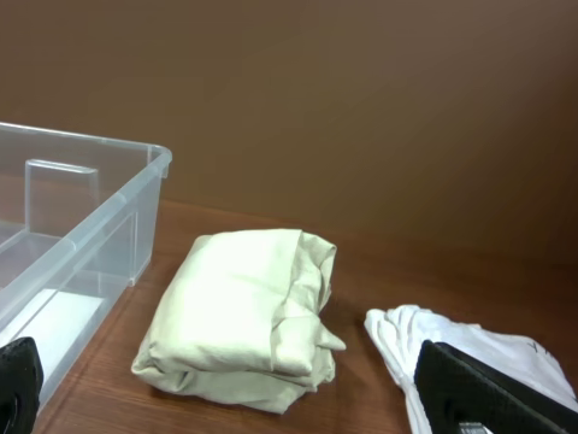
The estimated depth of the white garment at (237, 344) from the camera is 28 cm.
